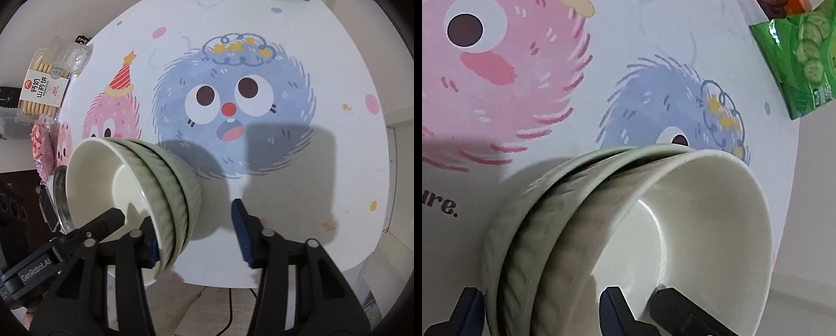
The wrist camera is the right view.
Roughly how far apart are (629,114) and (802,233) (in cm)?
96.7

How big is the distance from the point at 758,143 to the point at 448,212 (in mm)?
290

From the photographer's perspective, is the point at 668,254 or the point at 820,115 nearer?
the point at 668,254

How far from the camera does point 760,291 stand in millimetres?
137

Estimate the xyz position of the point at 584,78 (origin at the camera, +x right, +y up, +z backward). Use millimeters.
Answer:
(-24, 53, -188)

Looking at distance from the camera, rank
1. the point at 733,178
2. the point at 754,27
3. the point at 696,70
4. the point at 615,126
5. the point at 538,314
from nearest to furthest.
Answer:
the point at 538,314 → the point at 733,178 → the point at 615,126 → the point at 696,70 → the point at 754,27

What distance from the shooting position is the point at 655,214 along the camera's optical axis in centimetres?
15.2

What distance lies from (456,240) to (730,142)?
0.234 meters

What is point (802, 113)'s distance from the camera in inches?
14.31

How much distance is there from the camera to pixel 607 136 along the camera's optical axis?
0.646ft

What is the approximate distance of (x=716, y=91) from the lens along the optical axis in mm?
274

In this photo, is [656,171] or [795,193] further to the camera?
[795,193]

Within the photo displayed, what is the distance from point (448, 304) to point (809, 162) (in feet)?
3.541

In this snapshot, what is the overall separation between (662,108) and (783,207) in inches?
9.03

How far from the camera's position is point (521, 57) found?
16.2 centimetres

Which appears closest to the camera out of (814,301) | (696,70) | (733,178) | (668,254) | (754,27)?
(733,178)

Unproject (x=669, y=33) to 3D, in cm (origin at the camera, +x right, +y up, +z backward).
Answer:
(3.5, 10.3, -23.8)

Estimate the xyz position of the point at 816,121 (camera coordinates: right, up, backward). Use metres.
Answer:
(0.624, 0.166, -0.954)

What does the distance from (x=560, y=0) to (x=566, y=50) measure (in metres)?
0.034

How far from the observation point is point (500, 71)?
15.5cm

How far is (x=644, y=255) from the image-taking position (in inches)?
5.97

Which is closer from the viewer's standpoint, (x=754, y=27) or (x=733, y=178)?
(x=733, y=178)

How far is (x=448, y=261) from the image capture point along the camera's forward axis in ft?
0.445
